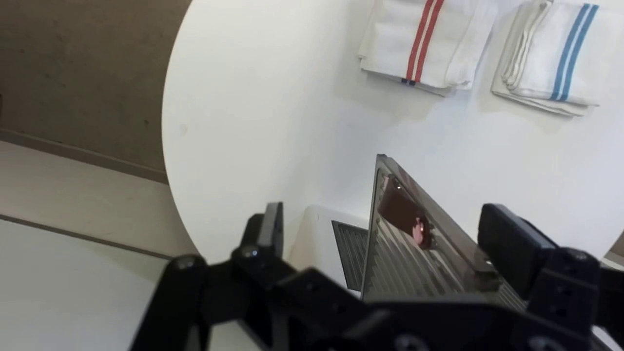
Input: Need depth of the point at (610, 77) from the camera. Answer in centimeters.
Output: 62.7
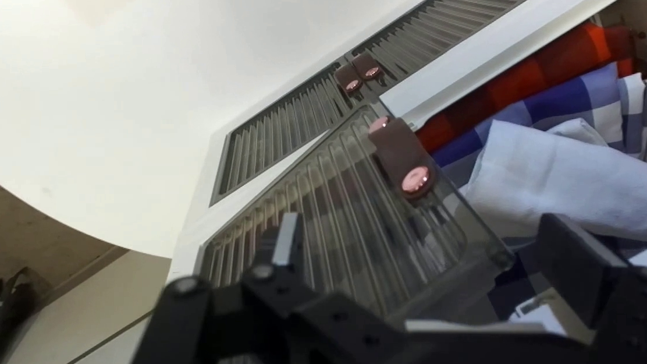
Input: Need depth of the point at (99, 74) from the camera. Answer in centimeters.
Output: 63.1
